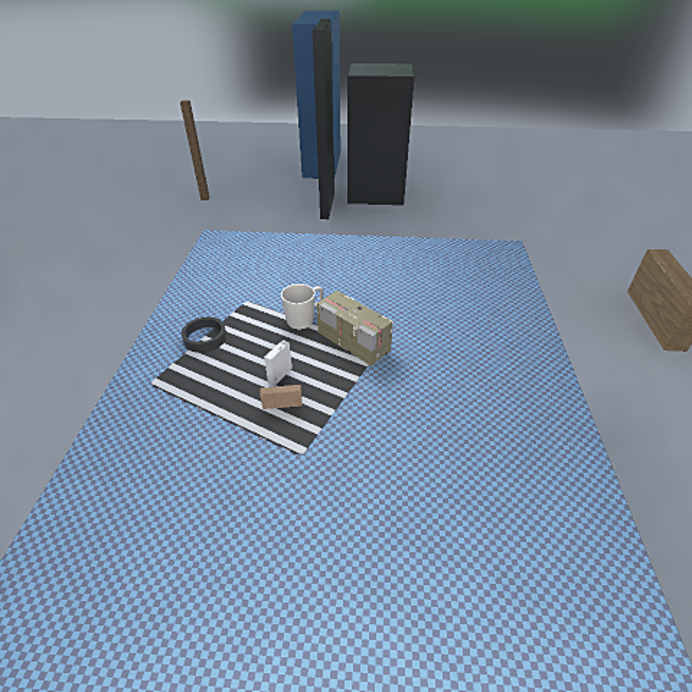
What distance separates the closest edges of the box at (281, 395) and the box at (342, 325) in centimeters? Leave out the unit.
16
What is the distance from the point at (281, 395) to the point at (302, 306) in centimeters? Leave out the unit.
23
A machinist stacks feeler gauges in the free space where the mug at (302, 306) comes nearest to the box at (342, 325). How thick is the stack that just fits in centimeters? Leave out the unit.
2
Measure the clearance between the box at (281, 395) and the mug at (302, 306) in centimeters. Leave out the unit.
20
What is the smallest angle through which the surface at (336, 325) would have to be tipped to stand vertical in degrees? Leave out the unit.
1
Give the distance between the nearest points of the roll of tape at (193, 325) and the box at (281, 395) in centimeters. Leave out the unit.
19
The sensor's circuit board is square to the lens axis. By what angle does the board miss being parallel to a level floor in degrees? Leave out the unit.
48
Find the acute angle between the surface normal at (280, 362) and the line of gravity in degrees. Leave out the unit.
89
